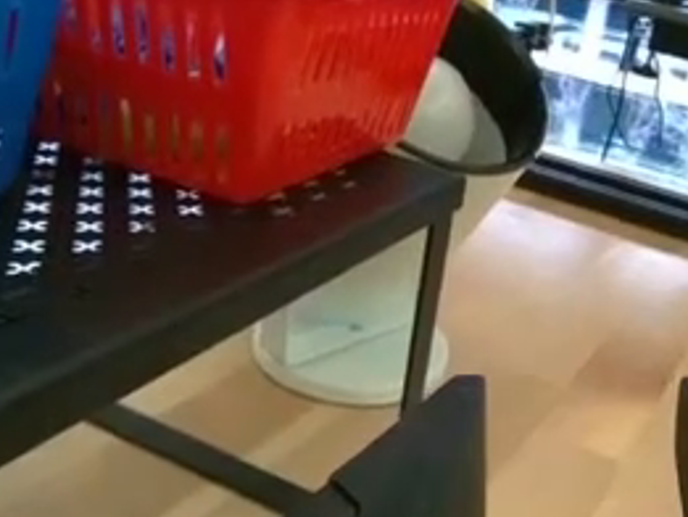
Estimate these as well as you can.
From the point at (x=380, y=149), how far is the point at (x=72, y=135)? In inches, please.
3.6 in
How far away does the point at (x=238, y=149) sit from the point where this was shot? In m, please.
0.214 m
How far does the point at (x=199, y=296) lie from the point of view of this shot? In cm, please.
17.8 cm
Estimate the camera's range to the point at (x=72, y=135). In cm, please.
24.0 cm
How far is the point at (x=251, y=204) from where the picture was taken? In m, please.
0.225 m
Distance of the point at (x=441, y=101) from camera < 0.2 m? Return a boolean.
false
